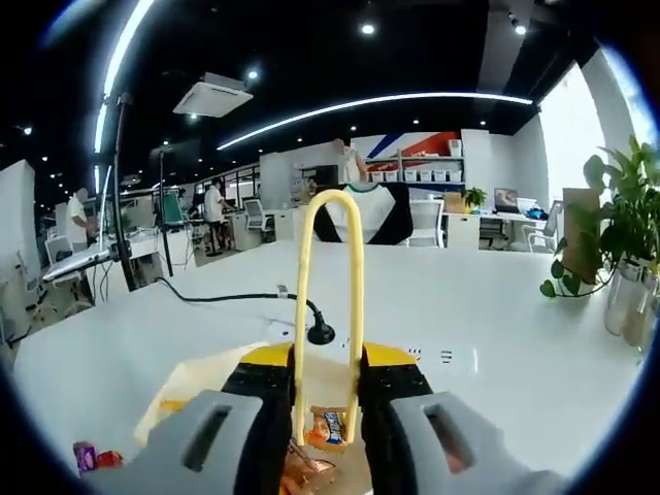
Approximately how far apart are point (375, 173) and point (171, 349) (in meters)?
4.92

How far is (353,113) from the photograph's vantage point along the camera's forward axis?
3.98m

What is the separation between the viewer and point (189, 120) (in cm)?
291.3

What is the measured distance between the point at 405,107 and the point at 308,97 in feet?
6.48

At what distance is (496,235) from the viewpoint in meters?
2.50

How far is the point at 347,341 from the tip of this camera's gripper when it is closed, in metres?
0.16

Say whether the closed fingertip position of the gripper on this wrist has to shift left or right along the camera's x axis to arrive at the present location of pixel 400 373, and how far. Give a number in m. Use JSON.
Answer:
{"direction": "right", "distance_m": 0.018}

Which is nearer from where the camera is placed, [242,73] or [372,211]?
[372,211]

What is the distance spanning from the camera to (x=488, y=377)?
6.10 inches

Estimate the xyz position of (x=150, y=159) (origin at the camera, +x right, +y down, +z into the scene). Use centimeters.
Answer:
(-157.2, -77.3, 132.9)

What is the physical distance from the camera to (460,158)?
3.57 meters

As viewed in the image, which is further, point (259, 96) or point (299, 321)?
point (259, 96)

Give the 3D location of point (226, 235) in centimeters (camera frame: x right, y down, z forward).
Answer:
(-214.2, -22.6, 426.9)

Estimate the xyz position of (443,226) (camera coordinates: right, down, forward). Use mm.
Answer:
(1325, -226, 2206)

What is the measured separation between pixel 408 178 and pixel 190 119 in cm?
453.0

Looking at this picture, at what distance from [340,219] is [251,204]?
298.3 centimetres

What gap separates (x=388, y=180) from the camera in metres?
4.46

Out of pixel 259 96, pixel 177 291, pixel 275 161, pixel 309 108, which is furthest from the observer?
pixel 275 161

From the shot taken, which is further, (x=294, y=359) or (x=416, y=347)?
(x=416, y=347)

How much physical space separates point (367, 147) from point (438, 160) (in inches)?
67.67

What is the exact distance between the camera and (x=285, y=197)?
5330mm

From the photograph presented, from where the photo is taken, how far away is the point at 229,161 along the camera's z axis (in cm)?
488.7

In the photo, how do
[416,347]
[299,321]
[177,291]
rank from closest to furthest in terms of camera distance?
[299,321] < [416,347] < [177,291]

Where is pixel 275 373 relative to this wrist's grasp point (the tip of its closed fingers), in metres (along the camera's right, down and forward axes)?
(-0.031, -0.005, -0.055)

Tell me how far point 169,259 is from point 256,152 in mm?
4535

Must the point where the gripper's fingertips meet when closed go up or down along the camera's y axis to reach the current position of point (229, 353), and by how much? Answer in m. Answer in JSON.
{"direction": "down", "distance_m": 0.062}

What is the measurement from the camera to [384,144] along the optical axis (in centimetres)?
453.1
